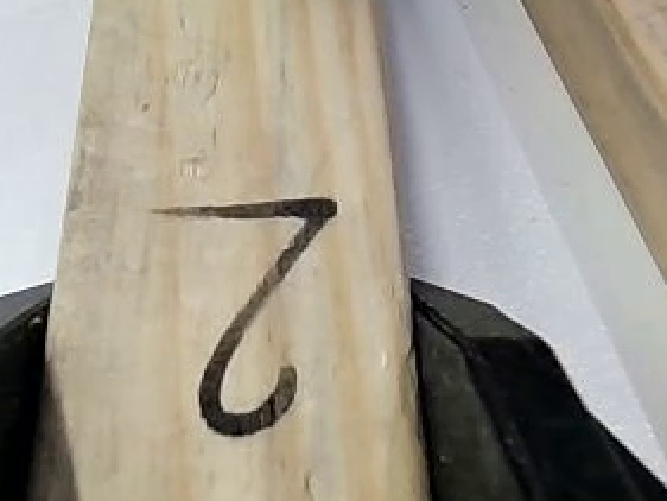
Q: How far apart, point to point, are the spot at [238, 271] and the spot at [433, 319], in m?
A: About 0.023 meters.
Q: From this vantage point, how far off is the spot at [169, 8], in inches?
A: Estimated at 3.9 inches.
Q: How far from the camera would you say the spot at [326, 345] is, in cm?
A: I'd estimate 8.0 centimeters.
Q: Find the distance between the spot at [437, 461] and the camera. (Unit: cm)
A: About 7.8 centimeters from the camera.
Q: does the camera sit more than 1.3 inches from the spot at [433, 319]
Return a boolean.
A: True
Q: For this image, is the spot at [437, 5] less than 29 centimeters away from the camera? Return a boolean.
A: True
